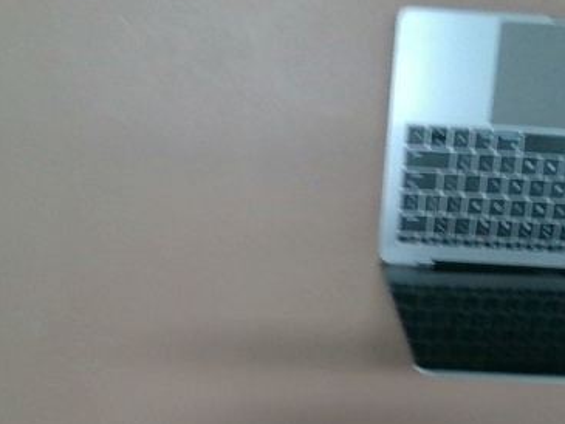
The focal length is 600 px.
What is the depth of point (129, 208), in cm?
52.6
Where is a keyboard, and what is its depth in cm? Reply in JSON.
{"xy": [479, 188], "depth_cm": 52.0}
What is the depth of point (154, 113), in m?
0.51
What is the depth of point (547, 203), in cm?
52.3
